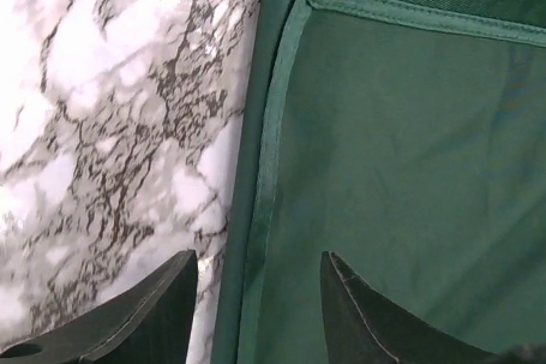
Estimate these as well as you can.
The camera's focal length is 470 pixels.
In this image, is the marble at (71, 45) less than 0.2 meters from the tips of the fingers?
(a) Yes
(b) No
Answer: (a) Yes
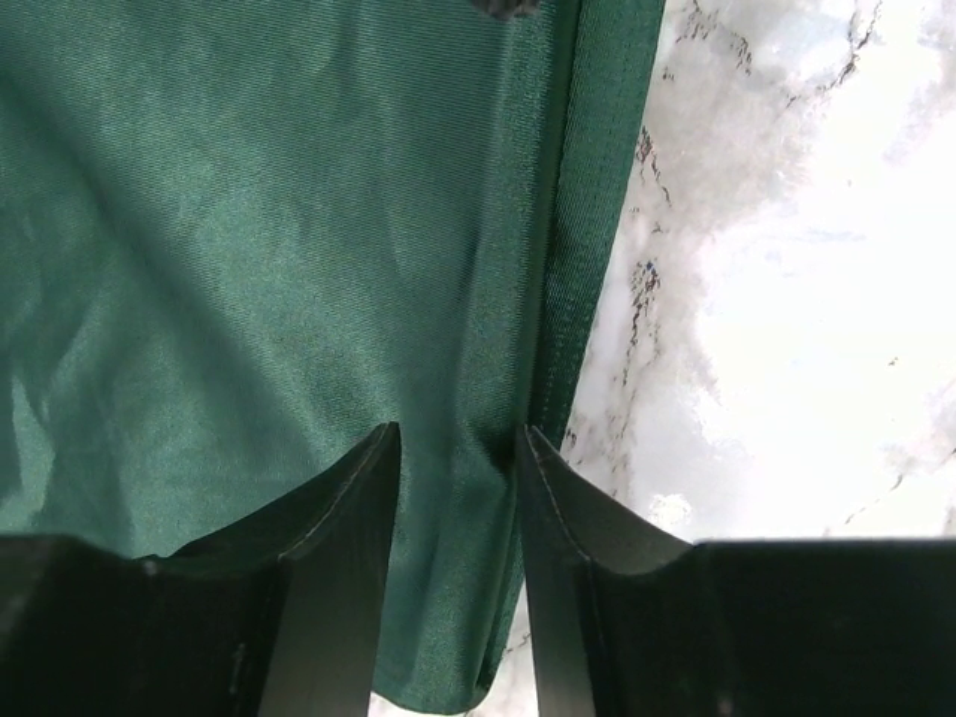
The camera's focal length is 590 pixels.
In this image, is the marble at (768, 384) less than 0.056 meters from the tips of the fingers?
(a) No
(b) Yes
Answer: (a) No
